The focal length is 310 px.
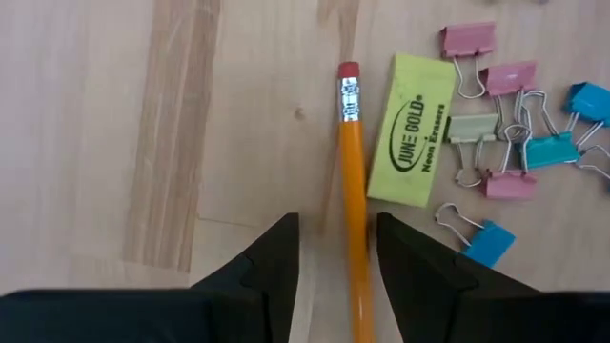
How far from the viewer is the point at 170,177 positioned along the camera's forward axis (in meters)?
0.10

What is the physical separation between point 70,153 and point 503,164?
133 mm

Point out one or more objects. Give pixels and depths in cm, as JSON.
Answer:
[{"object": "orange pencil", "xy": [355, 199], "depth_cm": 9.3}, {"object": "clips", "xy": [548, 151], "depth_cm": 8.9}, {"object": "table", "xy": [113, 124], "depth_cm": 9.4}, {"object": "yellow eraser", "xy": [411, 129], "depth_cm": 9.0}]

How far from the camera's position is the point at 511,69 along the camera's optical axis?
0.09 m

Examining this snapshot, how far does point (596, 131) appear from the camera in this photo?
87 millimetres

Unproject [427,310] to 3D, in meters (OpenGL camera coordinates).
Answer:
(0.027, -0.031, -0.069)

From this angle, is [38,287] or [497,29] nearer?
[497,29]

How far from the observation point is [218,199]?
9.6 cm

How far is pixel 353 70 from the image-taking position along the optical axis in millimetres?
88

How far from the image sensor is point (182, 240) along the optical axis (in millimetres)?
99

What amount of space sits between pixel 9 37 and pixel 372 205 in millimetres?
121

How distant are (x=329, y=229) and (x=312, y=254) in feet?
0.03

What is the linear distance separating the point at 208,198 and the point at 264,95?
0.04 m

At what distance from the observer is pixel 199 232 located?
0.10 m

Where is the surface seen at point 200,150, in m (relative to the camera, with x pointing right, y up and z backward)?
(-0.032, 0.007, -0.094)

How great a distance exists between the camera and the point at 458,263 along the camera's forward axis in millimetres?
68
